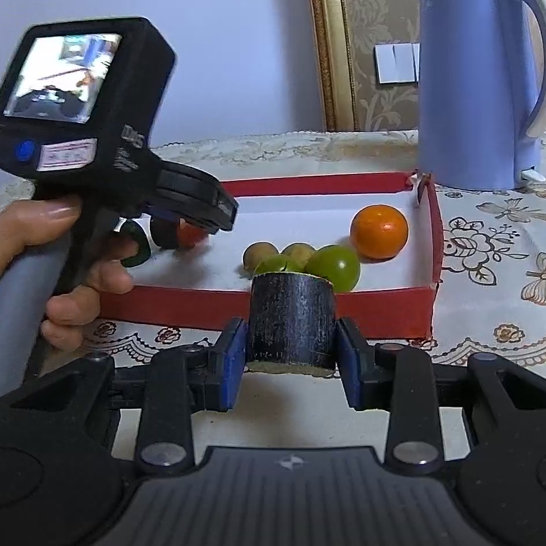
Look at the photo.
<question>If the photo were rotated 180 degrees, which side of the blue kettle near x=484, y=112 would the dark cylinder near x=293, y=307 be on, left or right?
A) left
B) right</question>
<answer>B)</answer>
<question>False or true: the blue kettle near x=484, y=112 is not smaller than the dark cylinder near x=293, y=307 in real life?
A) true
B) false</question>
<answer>A)</answer>
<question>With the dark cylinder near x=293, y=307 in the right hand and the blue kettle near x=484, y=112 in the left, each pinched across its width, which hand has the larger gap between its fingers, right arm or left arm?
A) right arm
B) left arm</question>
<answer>B)</answer>
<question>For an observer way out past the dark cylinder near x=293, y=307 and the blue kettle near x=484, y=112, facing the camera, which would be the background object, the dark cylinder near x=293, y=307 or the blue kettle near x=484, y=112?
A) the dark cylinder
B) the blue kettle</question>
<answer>A)</answer>
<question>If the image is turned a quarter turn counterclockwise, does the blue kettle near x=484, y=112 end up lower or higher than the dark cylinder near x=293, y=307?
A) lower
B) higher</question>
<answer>B)</answer>
